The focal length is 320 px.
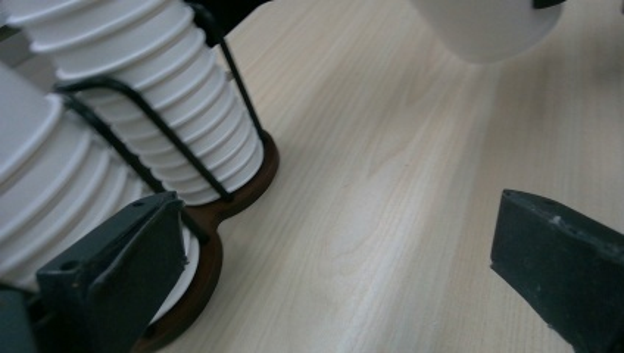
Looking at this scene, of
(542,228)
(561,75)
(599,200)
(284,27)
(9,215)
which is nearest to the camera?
(542,228)

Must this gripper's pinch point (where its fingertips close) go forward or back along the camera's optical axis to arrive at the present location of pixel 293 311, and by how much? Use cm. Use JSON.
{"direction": "forward", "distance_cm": 7.1}

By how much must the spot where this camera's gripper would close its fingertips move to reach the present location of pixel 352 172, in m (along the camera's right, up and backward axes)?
(0.021, 0.011, -0.129)

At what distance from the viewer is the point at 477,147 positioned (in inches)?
8.90

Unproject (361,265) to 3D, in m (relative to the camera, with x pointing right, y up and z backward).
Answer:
(0.029, -0.053, -0.192)

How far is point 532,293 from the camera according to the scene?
0.071 meters

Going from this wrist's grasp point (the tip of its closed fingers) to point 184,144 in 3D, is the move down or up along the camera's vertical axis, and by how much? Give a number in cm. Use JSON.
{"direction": "up", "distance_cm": 2.8}

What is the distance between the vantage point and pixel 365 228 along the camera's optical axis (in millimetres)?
208

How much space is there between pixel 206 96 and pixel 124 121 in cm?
5.0

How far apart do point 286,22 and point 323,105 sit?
9.07 inches

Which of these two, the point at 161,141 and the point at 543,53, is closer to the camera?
the point at 161,141

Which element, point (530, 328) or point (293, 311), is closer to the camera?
point (530, 328)

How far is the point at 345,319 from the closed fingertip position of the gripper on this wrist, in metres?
0.093

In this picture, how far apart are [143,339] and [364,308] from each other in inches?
5.11

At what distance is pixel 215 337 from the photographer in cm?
18.7

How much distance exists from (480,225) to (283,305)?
126 mm

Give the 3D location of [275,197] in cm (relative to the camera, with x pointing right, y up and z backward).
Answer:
(-2.8, -1.6, -24.8)

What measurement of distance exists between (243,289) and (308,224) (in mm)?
60

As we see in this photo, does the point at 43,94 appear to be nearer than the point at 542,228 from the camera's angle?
No

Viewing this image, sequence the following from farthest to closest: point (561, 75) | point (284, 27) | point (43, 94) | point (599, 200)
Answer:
point (284, 27), point (561, 75), point (599, 200), point (43, 94)

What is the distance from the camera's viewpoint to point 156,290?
7.6cm

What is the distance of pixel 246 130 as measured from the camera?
0.796 feet

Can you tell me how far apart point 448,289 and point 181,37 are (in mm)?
204

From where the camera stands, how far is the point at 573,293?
62 millimetres

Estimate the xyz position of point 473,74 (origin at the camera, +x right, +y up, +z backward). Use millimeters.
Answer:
(142, 91, -280)

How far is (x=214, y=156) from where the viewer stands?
0.729ft

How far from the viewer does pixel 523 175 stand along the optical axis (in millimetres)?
202
